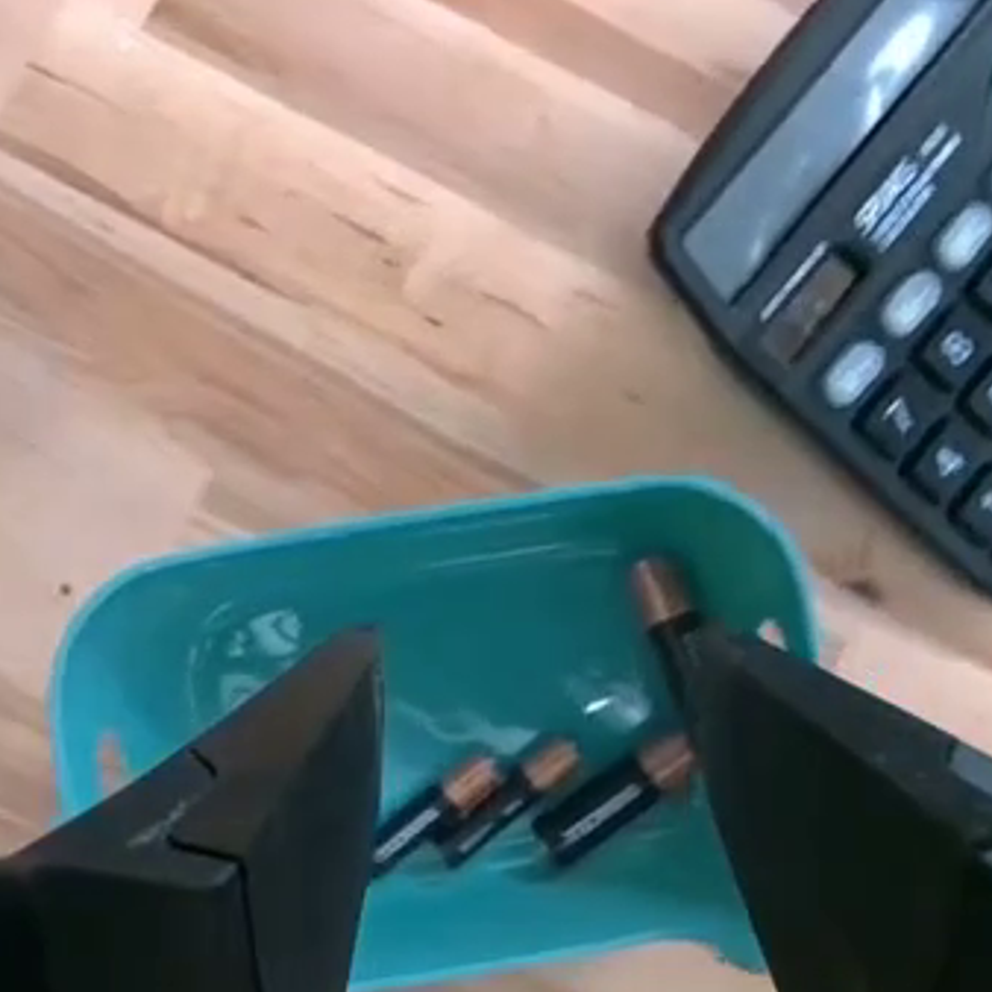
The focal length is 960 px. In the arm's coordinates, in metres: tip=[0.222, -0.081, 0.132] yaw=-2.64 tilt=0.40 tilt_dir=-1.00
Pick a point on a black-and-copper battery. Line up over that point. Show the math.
Black-and-copper battery: at (650, 776)
Going straight down, the gripper lands at: (521, 595)
Offset right in the image ~ 0.033 m
Offset up in the image ~ -0.046 m
Image right, in the arm's axes = (cos(yaw), sin(yaw)) = (cos(-2.64), sin(-2.64)) = (-0.877, -0.481)
Image up, in the arm's axes = (-sin(yaw), cos(yaw)) = (0.481, -0.877)
Move = offset right * image right + offset up * image up = 0.033 * (-0.877, -0.481) + (-0.046) * (0.481, -0.877) = (-0.051, 0.024) m
Goal = tip + move = (0.222, -0.081) + (-0.051, 0.024) = (0.171, -0.057) m
Distance to move = sqrt((-0.051)**2 + 0.024**2) = 0.056 m
Lined up to begin with (within 0.02 m)? 0.056 >= 0.02, so no
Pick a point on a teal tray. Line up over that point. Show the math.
Teal tray: at (485, 582)
Going straight down, the gripper lands at: (521, 595)
Offset right in the image ~ -0.009 m
Offset up in the image ~ 0.004 m
Image right, in the arm's axes = (cos(yaw), sin(yaw)) = (cos(-2.64), sin(-2.64)) = (-0.877, -0.481)
Image up, in the arm's axes = (-sin(yaw), cos(yaw)) = (0.481, -0.877)
Move = offset right * image right + offset up * image up = -0.009 * (-0.877, -0.481) + 0.004 * (0.481, -0.877) = (0.010, 0.001) m
Goal = tip + move = (0.222, -0.081) + (0.010, 0.001) = (0.232, -0.080) m
Distance to move = sqrt(0.010**2 + 0.001**2) = 0.010 m
Lined up to begin with (within 0.02 m)? 0.010 < 0.02, so yes
